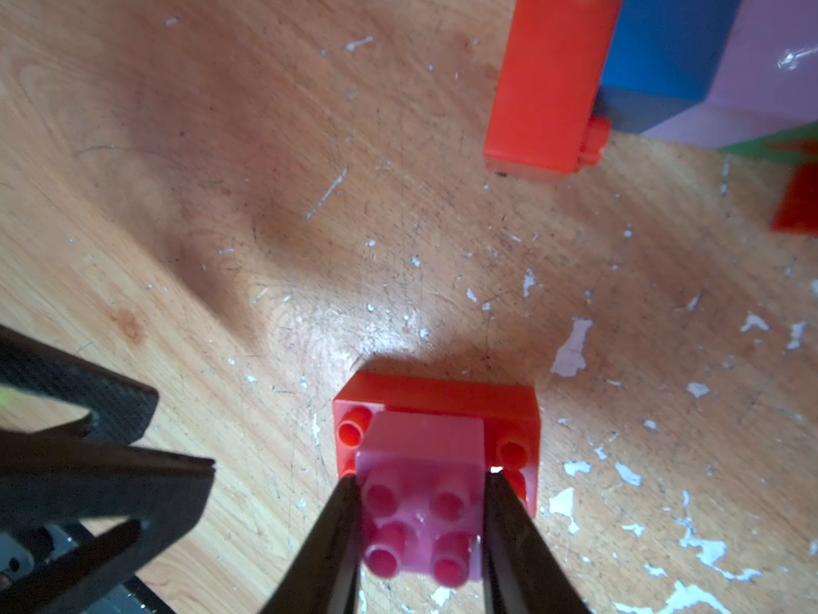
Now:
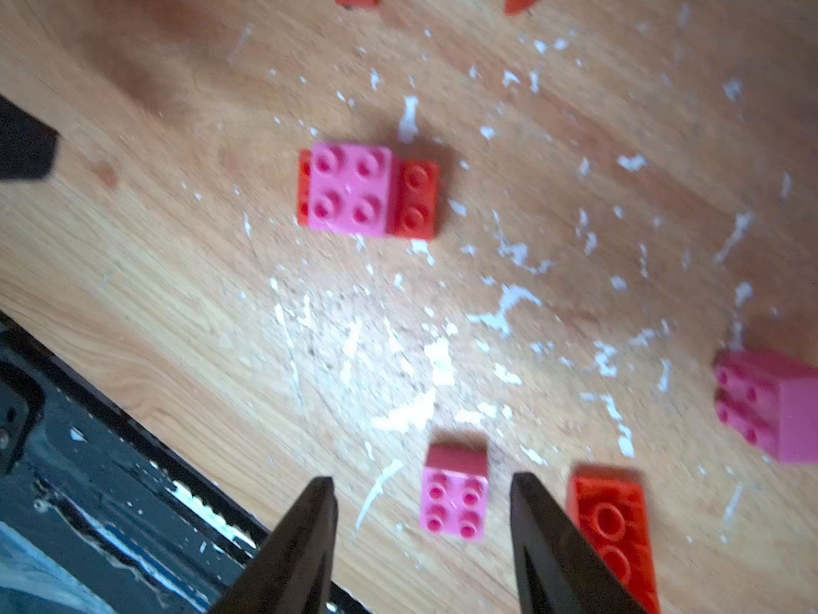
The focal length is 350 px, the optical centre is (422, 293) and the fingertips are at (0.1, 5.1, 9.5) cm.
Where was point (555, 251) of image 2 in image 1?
[769, 561]
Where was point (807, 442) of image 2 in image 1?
out of view
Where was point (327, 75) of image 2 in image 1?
[454, 263]
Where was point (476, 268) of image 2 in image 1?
[641, 553]
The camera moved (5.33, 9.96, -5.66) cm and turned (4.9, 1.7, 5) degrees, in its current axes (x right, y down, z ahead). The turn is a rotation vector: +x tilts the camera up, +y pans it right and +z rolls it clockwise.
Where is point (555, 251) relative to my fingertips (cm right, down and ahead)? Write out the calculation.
Same point in image 1: (769, 561)
Lens distortion: small
Corrected for the turn = (769, 561) rotated by (-4.9, -1.7, -5) degrees = (795, 569)
Disparity in y = 569 - 251 = 318 px
Pixels from centre = 569 - 293 = 276 px
Depth = (focal length * move down - pixels from centre * move ahead) / disparity = (350 * 9.96 - 276 * (-5.66)) / 318 = (3486 - (-1562.16)) / 318 = 5048.16 / 318 = 15.9 cm
Right of the camera = (x - centre x) * depth / focal length = (555 - 422) * 15.9 / 350 = 6.0 cm
Down from the camera = (y - centre y) * depth / focal length = (251 - 293) * 15.9 / 350 = -1.9 cm
From the fingertips = (right, down, depth) - fingertips = (6.0, -1.9, 15.9) - (0.1, 5.1, 9.5) = (5.9, -7.0, 6.4) cm
If I closed now, would that point be between the fingertips? no
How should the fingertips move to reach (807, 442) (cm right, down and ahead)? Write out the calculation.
Same point in image 1: out of view, so can't triangulate
Depth by eye: about 13.2 cm
Right of the camera: about 14.6 cm
Down from the camera: about 5.2 cm
From the fingertips = (right, down, depth) - fingertips = (14.6, 5.2, 13.2) - (0.1, 5.1, 9.5) = (14.5, 0.1, 3.7) cm
If I closed now, would that point be between the fingertips? no
